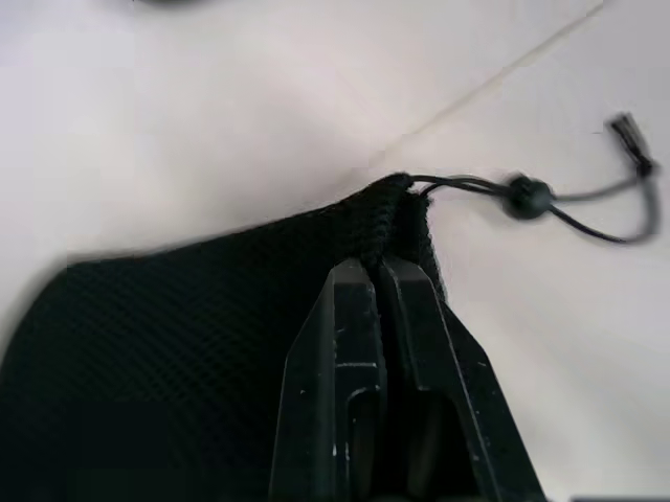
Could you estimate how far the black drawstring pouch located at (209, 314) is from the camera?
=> ~4.7 inches.
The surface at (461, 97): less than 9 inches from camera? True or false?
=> True.
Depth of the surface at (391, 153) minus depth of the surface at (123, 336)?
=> ~1.9 inches.
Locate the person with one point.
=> Not found.
